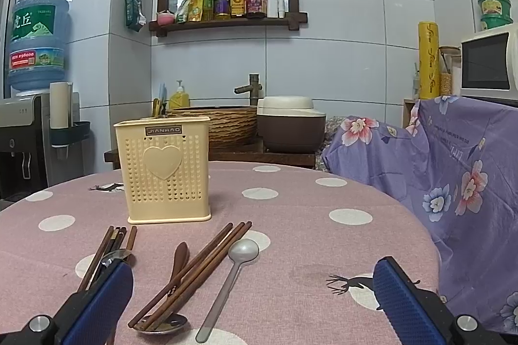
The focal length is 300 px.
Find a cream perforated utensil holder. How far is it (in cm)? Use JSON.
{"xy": [167, 171], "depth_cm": 43.7}
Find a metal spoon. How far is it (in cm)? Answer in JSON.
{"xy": [163, 324], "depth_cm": 22.6}
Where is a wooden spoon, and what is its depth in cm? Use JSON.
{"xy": [179, 262], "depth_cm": 32.7}
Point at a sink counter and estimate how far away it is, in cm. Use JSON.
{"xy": [222, 133], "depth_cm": 108.1}
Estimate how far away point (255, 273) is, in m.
0.323
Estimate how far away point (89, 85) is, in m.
1.094
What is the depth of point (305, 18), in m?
1.280
